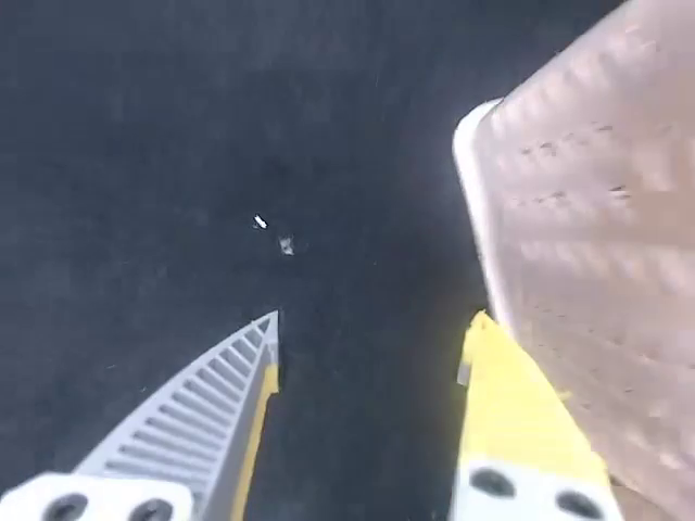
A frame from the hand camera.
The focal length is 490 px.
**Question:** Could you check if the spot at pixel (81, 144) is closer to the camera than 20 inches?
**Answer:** yes

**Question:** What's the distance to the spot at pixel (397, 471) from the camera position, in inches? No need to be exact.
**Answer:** about 9 inches

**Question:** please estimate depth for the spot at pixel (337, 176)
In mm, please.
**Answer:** about 227 millimetres

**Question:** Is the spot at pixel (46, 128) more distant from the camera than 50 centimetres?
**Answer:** no

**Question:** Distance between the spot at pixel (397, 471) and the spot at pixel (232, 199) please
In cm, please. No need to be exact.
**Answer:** about 15 centimetres

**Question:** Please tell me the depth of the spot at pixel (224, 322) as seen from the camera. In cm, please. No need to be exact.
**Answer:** about 23 centimetres

